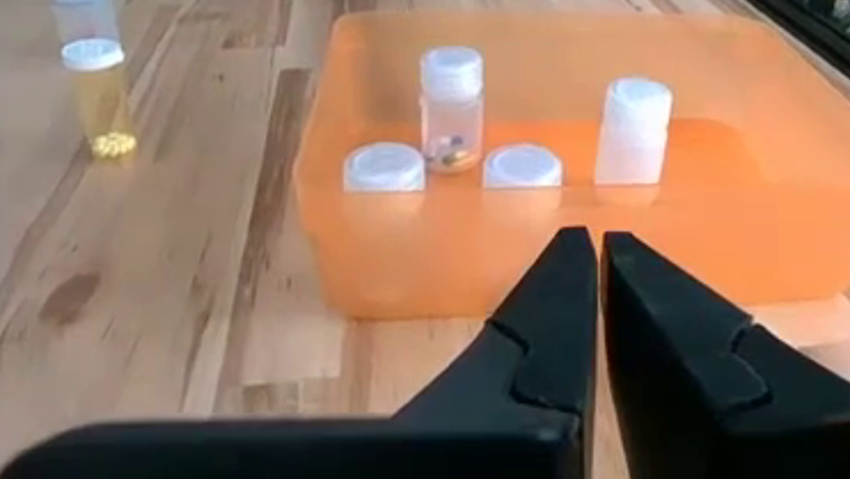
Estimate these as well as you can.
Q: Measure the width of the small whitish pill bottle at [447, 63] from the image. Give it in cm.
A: Looks like 3.0 cm.
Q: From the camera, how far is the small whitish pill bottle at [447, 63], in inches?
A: 14.4 in, roughly.
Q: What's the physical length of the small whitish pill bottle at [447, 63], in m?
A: Roughly 0.066 m.
